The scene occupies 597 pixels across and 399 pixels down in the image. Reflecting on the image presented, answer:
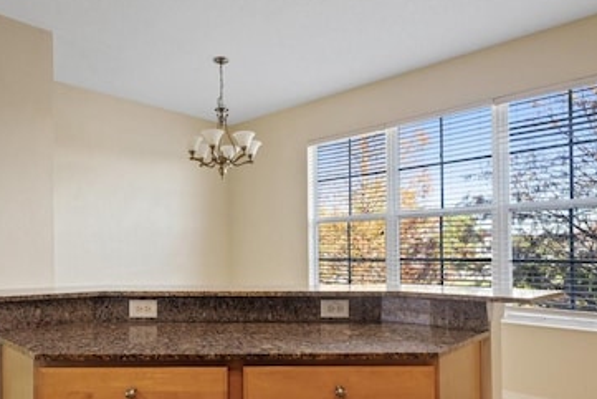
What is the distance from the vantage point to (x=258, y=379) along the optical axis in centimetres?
128

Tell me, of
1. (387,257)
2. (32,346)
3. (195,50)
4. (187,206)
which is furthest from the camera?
(187,206)

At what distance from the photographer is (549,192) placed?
3.75m

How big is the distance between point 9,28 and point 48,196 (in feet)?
3.90

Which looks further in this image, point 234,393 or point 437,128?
point 437,128

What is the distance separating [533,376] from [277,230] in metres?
2.93

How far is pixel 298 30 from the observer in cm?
364

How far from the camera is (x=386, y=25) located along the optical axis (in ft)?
11.9

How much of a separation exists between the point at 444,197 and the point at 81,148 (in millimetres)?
3539

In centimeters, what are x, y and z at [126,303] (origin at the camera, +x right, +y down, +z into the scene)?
(-75, 46, 189)

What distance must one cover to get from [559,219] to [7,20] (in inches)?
168

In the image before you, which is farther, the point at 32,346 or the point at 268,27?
the point at 268,27

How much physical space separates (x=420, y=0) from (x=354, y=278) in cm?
265

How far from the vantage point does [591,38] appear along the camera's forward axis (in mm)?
3629

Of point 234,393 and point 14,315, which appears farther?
point 14,315

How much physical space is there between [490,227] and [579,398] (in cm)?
139

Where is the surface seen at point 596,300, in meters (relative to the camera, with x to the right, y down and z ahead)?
(2.10, 0.74, 3.51)

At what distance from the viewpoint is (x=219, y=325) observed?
1.77m

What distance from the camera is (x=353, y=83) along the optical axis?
15.7 ft

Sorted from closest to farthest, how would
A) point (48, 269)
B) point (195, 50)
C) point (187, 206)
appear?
point (48, 269) → point (195, 50) → point (187, 206)

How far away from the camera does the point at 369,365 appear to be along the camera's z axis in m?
1.34

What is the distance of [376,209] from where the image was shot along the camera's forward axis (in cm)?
477

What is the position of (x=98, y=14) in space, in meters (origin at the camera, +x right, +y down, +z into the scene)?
(-1.41, -1.28, 3.21)
